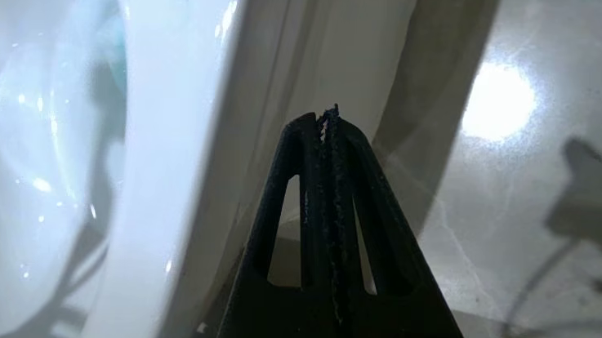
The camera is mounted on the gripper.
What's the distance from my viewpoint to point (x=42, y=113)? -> About 462 mm from the camera.
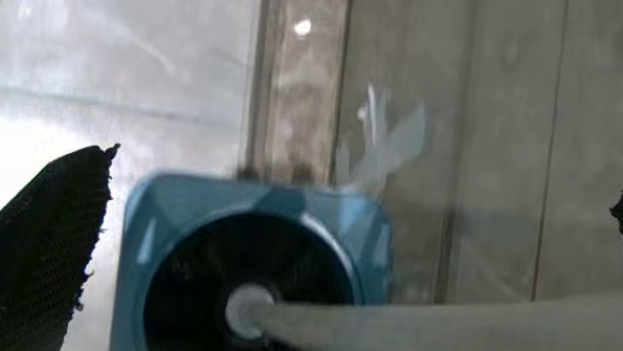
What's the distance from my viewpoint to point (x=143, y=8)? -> About 412 mm from the camera.
